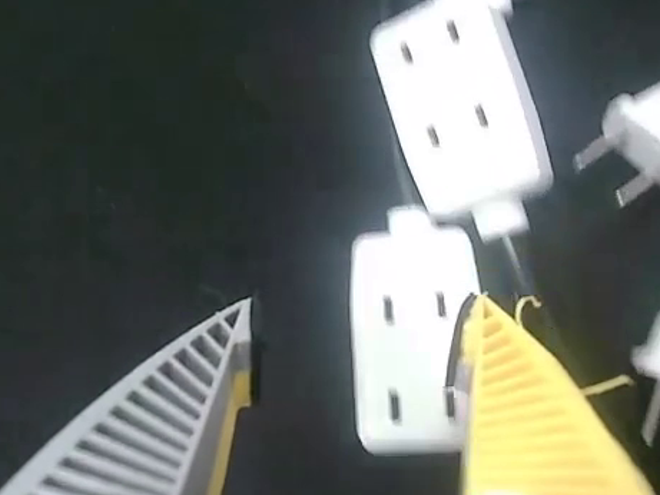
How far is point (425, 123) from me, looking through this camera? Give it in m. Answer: roughly 0.151 m
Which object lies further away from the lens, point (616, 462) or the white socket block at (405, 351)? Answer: the white socket block at (405, 351)
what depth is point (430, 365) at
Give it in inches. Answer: roughly 5.4 in
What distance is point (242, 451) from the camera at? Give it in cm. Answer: roughly 16.8 cm
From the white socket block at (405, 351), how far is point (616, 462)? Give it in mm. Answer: roughly 57 mm
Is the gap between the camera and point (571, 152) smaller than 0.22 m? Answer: yes
